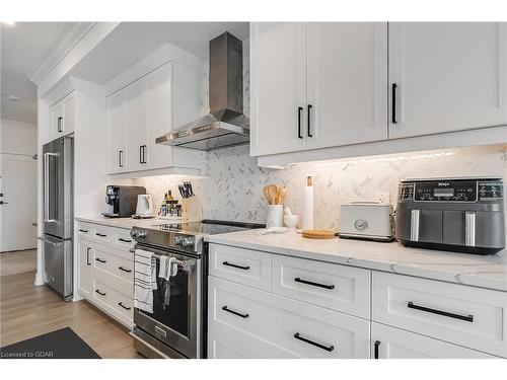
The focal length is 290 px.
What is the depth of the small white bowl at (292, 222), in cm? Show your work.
Edge pixels: (283, 221), (299, 221)
Real size ≈ 10.2 cm
Apparent size = 299 − 283 = 16 px
Depth = focal length × real size / apparent size = 290 × 10.2 / 16 = 184.9 cm
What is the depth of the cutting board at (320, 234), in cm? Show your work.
Edge pixels: (301, 234), (335, 234)
Real size ≈ 17.5 cm
Apparent size = 335 − 301 = 34 px
Depth = focal length × real size / apparent size = 290 × 17.5 / 34 = 149.3 cm
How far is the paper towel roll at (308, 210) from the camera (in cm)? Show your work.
Edge pixels: (308, 186), (308, 229)
Real size ≈ 26.6 cm
Apparent size = 229 − 186 = 43 px
Depth = focal length × real size / apparent size = 290 × 26.6 / 43 = 179.4 cm
